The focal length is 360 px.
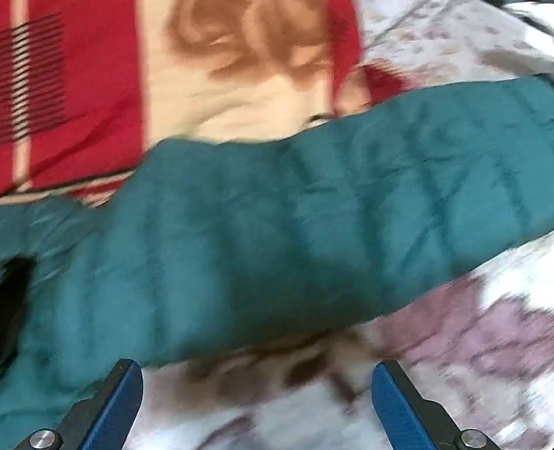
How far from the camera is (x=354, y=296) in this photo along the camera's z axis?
0.679ft

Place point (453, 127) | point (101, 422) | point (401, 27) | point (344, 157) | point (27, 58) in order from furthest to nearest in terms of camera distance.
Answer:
1. point (401, 27)
2. point (27, 58)
3. point (344, 157)
4. point (453, 127)
5. point (101, 422)

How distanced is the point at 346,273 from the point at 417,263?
43 mm

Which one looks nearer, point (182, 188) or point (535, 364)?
point (535, 364)

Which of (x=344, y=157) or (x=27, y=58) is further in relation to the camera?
(x=27, y=58)

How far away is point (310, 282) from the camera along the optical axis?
0.205m

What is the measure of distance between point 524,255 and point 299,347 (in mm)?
152

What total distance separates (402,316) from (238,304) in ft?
0.377

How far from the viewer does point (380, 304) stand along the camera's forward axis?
0.208 meters

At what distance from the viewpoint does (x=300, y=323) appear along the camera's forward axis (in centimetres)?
19.9

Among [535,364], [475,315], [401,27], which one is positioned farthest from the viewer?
[401,27]

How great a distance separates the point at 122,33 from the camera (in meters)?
0.299

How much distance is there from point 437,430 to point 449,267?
14.0cm

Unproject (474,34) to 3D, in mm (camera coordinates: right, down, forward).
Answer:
(254, -252, 366)

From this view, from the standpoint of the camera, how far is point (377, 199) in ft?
0.744

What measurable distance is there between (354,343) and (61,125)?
0.324 metres

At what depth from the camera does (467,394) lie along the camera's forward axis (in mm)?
175

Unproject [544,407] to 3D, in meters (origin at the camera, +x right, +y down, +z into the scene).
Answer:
(0.149, 0.092, 0.137)

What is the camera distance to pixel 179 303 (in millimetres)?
176

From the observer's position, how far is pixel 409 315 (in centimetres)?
22.5

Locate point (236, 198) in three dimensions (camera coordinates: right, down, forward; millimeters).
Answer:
(-25, -16, 226)

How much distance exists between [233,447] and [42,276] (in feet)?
0.617

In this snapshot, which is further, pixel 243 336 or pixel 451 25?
pixel 451 25
